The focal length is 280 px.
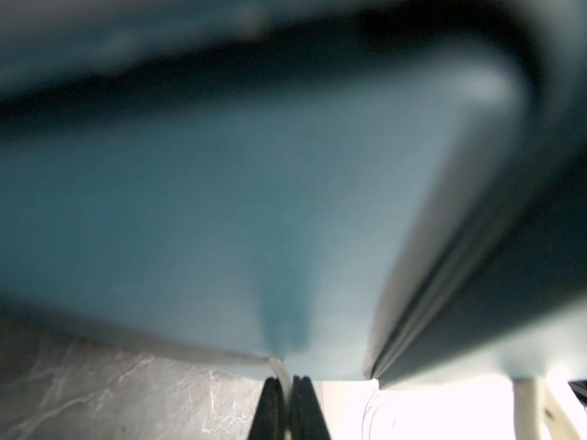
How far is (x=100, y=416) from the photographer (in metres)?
0.066

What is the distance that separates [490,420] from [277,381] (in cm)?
74.1

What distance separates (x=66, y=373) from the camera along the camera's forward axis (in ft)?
0.195

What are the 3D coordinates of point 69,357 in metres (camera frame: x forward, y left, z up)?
(0.062, 0.051, -0.029)

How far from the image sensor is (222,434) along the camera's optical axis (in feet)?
0.423

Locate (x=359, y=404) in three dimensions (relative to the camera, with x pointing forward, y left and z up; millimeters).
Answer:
(631, -151, -397)

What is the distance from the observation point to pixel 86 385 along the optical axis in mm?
64

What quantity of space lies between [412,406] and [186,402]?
2.230ft

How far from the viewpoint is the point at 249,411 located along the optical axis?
0.165 metres

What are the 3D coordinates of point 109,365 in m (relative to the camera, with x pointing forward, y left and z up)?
(0.071, 0.049, -0.036)

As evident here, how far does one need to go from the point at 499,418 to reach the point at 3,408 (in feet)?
2.659

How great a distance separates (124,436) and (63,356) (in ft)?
0.100

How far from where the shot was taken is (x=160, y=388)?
0.090 metres

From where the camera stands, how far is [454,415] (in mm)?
599

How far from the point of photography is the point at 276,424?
0.068 meters

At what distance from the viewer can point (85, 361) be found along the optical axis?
0.213ft
